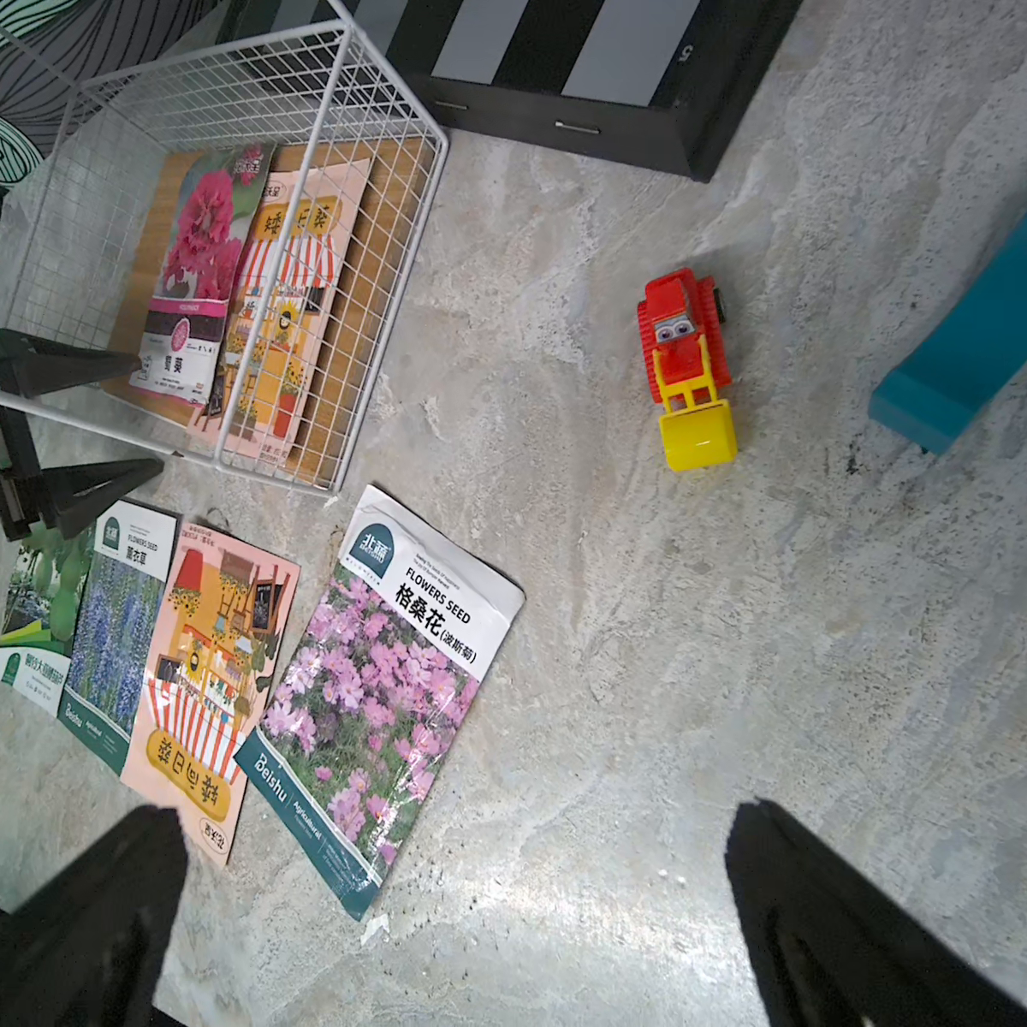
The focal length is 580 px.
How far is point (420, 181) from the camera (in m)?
0.328
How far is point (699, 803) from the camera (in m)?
0.215
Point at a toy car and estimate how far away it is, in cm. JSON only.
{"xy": [683, 347], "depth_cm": 21.8}
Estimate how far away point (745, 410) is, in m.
0.226
